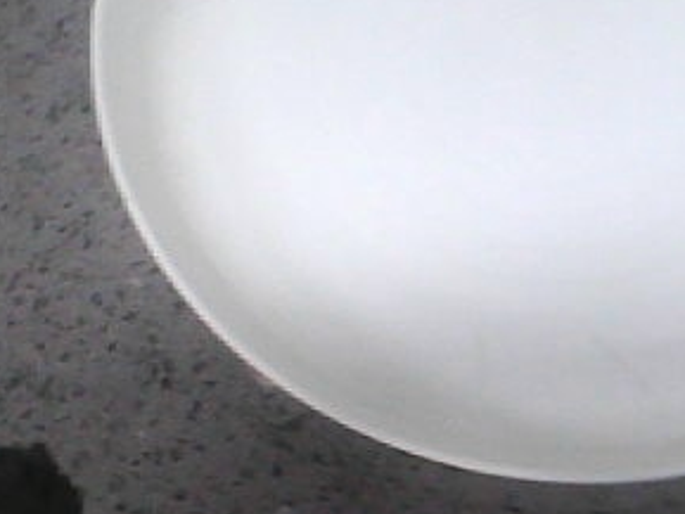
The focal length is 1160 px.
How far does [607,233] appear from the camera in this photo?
9.14 inches

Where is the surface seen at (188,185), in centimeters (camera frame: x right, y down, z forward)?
(-3.1, -1.4, 23.7)

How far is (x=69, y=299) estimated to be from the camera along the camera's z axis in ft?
0.80

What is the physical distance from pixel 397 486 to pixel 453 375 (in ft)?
0.08

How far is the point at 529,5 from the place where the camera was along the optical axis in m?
0.25

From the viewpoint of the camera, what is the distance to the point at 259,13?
0.861 ft

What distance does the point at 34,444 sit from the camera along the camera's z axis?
0.23 m

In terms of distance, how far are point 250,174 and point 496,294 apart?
5.9 centimetres

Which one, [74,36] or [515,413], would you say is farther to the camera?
[74,36]

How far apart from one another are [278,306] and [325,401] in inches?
1.13

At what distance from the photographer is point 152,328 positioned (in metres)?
0.24

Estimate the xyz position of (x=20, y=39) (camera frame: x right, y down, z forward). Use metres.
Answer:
(-0.072, -0.049, 0.267)

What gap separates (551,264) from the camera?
231 millimetres

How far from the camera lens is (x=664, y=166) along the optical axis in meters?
0.24

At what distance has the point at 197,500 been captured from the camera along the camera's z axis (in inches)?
8.80

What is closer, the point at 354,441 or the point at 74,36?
the point at 354,441

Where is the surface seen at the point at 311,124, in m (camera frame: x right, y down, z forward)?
(-0.007, -0.028, 0.250)

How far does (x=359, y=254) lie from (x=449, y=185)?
24 millimetres

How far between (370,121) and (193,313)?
0.06 meters

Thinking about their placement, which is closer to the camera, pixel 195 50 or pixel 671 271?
pixel 671 271

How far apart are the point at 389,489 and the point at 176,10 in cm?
11.4
